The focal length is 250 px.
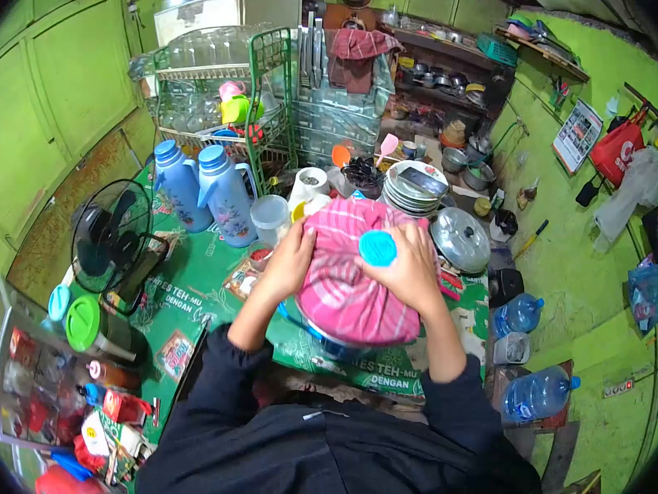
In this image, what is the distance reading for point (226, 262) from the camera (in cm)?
81.9

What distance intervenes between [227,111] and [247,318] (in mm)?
630

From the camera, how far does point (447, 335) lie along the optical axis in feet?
1.043

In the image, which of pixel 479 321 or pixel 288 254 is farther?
pixel 479 321

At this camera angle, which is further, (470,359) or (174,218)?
(174,218)

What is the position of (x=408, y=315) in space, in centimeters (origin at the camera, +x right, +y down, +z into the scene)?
(11.6, 10.1, 35.0)

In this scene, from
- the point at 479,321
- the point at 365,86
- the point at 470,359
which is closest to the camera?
the point at 470,359

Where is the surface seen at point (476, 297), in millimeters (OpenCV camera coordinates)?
(524, 182, 781)

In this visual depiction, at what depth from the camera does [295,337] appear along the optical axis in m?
0.690

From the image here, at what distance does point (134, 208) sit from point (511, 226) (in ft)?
8.127

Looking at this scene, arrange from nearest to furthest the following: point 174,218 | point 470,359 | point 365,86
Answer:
point 470,359 → point 365,86 → point 174,218

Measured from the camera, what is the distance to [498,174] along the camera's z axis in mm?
2136

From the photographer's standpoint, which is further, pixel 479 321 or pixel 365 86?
pixel 479 321

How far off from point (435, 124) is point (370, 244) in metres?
3.122

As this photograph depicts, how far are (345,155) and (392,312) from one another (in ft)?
2.229

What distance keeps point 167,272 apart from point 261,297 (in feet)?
2.110

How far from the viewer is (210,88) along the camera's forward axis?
0.823m

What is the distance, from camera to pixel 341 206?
0.441 meters

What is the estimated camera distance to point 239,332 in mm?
330

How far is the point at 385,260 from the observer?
36.9 cm

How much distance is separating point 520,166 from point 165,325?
269.6 cm

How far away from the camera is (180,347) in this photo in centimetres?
62.7

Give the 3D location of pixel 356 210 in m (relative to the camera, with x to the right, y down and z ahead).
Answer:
(0.046, -0.062, 0.423)
